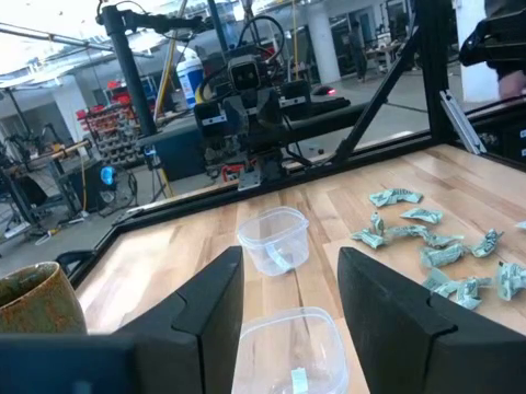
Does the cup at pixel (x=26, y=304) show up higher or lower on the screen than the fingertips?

lower

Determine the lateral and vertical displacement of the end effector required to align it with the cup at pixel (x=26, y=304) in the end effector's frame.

left by 0.228 m, down by 0.148 m

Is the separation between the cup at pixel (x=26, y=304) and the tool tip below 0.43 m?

yep

